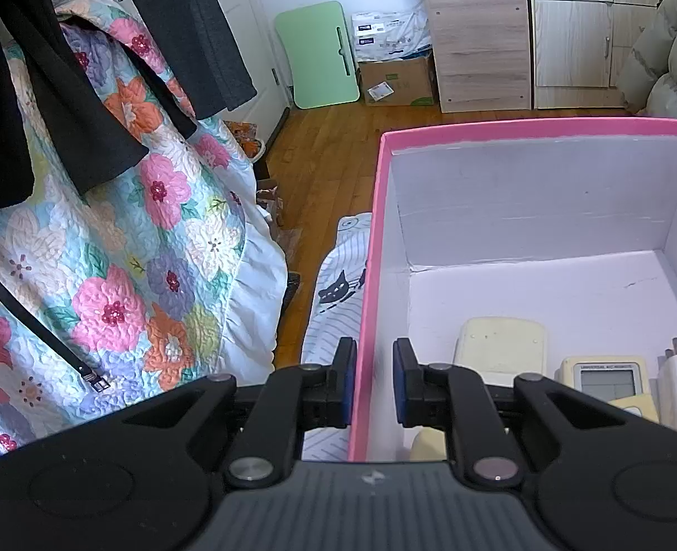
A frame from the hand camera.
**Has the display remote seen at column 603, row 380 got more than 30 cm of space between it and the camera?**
No

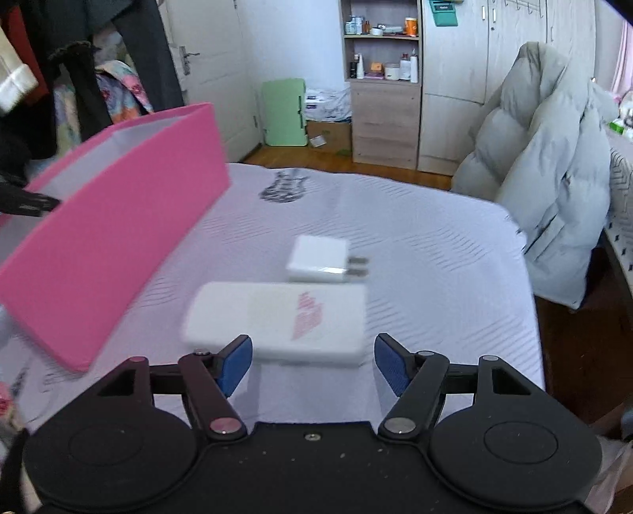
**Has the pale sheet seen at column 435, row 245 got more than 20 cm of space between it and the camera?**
Yes

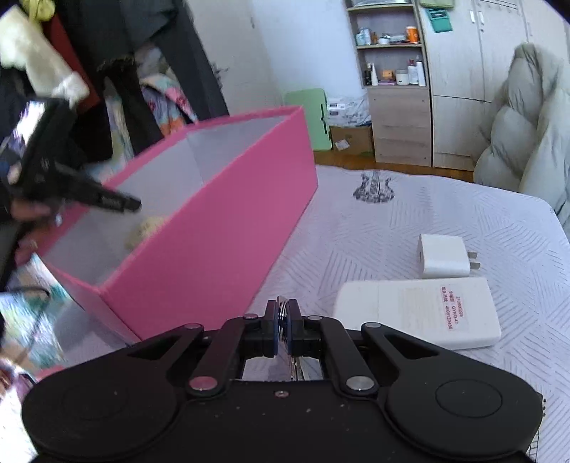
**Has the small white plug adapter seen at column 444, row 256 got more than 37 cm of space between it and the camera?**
No

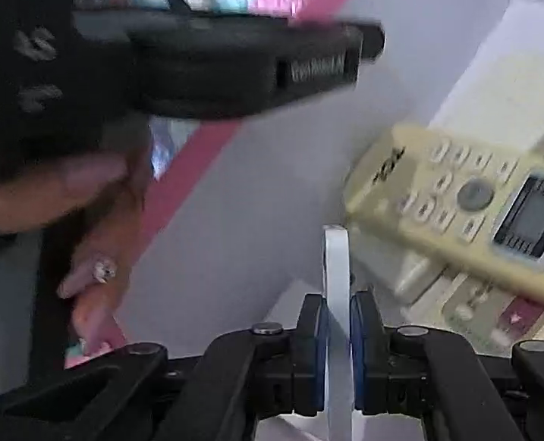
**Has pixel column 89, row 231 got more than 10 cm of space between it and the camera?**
Yes

